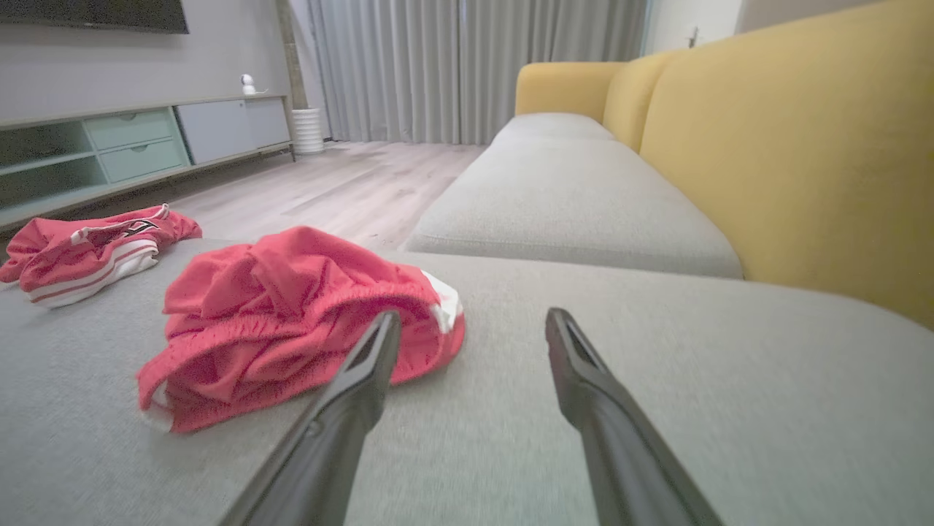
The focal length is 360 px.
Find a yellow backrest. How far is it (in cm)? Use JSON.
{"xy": [789, 134], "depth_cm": 49.6}
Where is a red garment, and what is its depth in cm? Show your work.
Pixel: (277, 300)
Endpoints: (272, 235), (307, 389)
Size in pixels = sqrt((307 - 272)**2 + (389 - 235)**2) = 158 px
Actual size ~ 9.6 cm
Distance from the camera = focal length * actual size / size in pixels = 360 * 9.6 / 158 = 21.9 cm
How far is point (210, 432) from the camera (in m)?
0.206
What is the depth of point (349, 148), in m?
3.408
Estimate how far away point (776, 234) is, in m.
0.508
